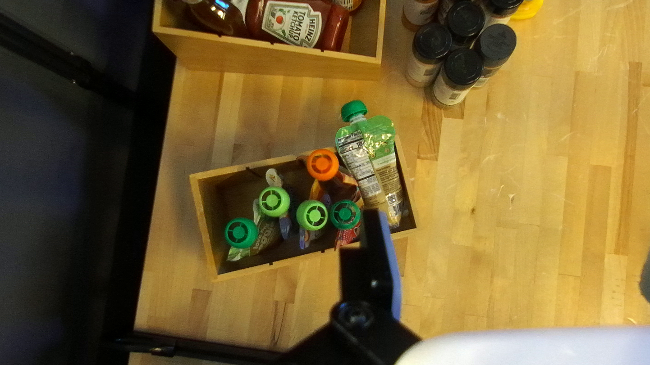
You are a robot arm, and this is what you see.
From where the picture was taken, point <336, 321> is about 104 mm away.
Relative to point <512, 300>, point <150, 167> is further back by 254 mm.
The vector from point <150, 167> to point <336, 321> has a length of 833 mm.
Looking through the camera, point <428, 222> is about 637 mm away.
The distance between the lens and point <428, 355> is 78 mm.
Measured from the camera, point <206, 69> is 674 mm away.
